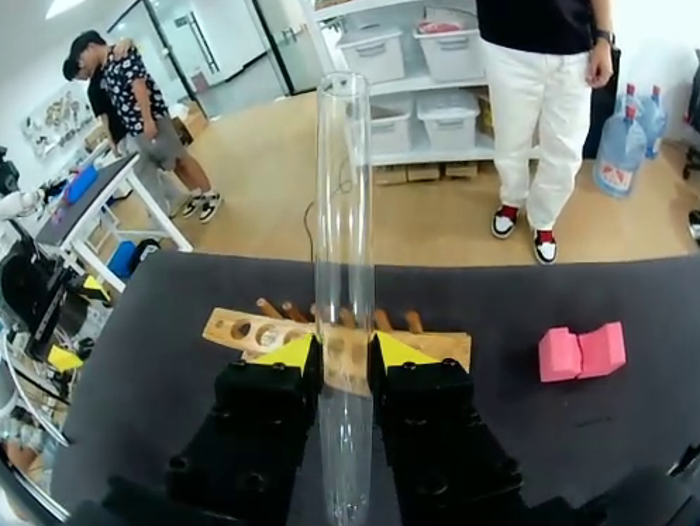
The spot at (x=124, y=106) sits 1.24 m from the camera.
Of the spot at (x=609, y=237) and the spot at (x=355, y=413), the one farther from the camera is the spot at (x=609, y=237).
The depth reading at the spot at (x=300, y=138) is 2.32 m.
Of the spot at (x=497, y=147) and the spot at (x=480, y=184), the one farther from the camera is the spot at (x=480, y=184).
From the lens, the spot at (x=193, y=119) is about 3.23 m away.
